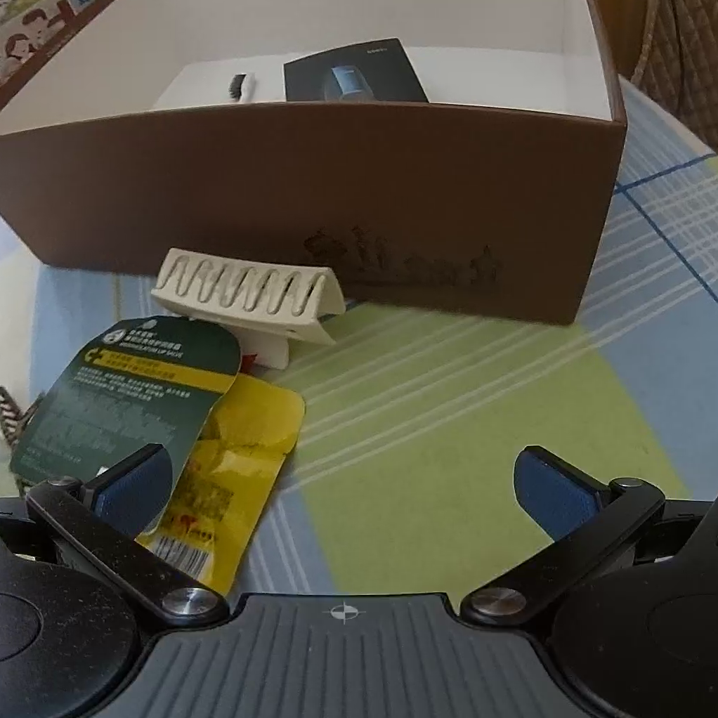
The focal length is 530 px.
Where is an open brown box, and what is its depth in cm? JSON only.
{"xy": [289, 196], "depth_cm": 20.5}
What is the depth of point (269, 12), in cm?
37.5
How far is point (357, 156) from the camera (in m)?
0.18
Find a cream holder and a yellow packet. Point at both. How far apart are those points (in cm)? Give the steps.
Cream holder: at (249, 287), depth ~ 23.0 cm
Yellow packet: at (232, 470), depth ~ 21.7 cm
Offset across the image ~ 7.9 cm
Depth offset = 23.0 - 21.7 = 1.3 cm
Total distance = sqrt(offset across the image**2 + depth offset**2) = sqrt(7.9**2 + 1.3**2) = 8.0 cm
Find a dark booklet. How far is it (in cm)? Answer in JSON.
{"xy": [356, 72], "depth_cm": 29.4}
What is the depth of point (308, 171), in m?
0.19
